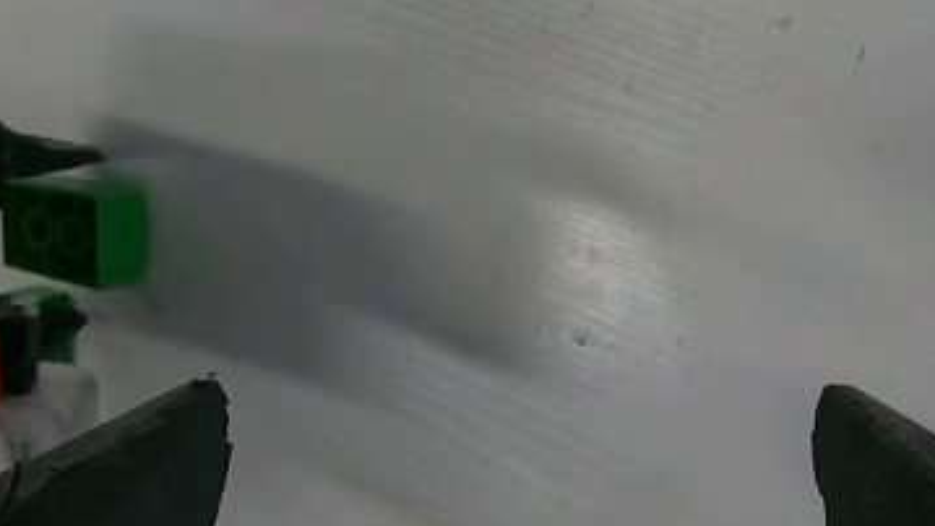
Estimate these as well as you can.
Guess how far the lime green brick at [71, 230] is from the lens.
34.2 cm
For alignment with the lime green brick at [71, 230], what lateral step should the arm take?
Left by 15.7 cm
